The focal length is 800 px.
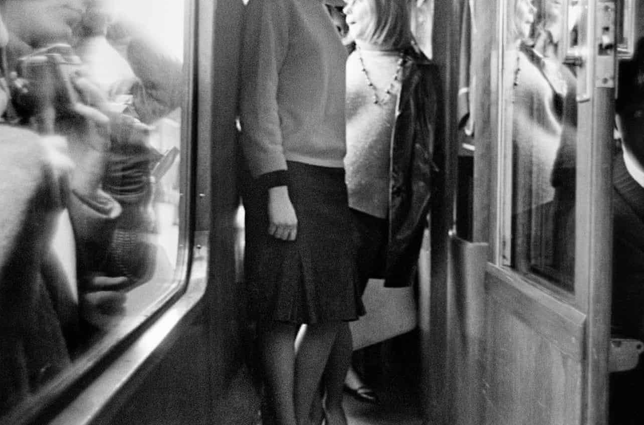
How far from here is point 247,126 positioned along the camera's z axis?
7.33ft

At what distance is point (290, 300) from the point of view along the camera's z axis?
91.2 inches

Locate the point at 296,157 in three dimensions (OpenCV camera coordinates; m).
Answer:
(-0.08, -0.16, 2.33)

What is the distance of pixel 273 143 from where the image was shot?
2.19 m

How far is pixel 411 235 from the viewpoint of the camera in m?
3.10

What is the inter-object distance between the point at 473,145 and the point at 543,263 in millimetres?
849

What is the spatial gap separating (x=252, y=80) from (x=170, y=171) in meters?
0.67

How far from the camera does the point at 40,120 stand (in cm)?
81

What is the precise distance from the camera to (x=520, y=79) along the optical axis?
6.75 feet

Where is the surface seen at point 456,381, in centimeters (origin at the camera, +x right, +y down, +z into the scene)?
(48, 61, 289)

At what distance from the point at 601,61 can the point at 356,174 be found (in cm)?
190

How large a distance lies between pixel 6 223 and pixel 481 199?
1.90m

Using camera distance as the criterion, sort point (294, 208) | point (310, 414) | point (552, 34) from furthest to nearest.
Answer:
point (310, 414), point (294, 208), point (552, 34)

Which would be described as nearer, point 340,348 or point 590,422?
point 590,422

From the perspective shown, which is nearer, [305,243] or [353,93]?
[305,243]

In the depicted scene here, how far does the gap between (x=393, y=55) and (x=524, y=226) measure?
1.38 metres

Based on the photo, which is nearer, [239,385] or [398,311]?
[239,385]

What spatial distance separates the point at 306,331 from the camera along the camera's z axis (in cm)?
260

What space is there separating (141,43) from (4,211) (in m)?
0.70

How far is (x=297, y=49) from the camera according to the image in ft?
7.63

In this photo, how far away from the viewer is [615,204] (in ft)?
5.52

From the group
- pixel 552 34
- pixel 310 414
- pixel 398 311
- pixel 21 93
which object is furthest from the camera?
pixel 398 311

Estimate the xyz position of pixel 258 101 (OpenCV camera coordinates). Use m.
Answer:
(-0.18, -0.31, 2.21)
